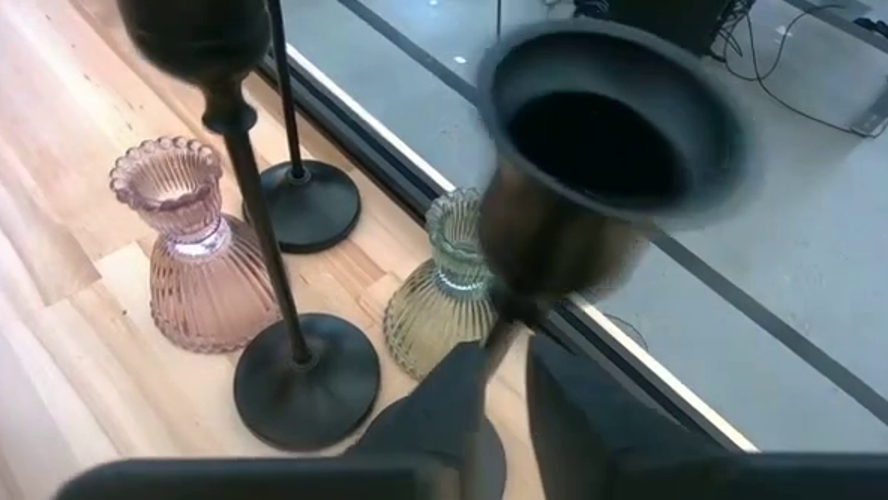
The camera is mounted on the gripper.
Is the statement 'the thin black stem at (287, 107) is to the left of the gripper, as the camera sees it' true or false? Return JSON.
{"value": "true"}
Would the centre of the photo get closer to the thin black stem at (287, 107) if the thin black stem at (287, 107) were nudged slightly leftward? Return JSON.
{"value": "no"}
